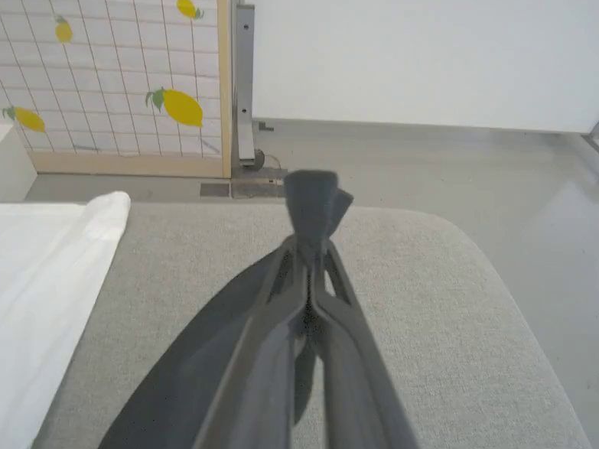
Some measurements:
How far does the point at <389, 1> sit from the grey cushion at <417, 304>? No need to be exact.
That's roughly 790 mm.
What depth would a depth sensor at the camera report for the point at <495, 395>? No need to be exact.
313 mm or so.
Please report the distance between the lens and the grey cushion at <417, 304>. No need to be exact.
Somewhere near 365 mm.
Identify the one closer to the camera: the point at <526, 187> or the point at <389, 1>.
That would be the point at <389, 1>.
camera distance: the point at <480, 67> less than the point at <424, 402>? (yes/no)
no
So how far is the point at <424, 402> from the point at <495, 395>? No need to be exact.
I get 64 mm.
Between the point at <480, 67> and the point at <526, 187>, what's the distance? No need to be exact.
I'd say 379 mm.
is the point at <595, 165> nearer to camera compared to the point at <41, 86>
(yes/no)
no
